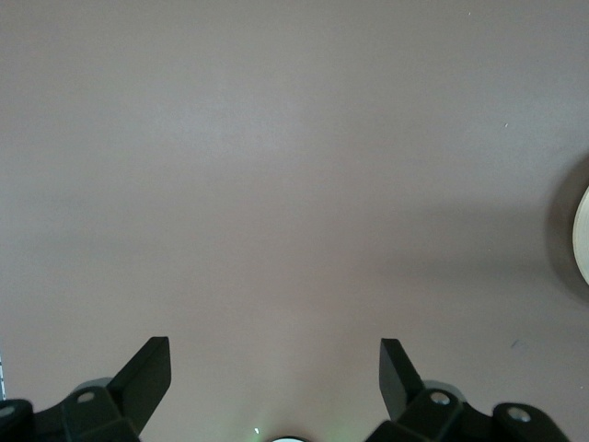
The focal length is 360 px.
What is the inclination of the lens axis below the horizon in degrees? 78 deg
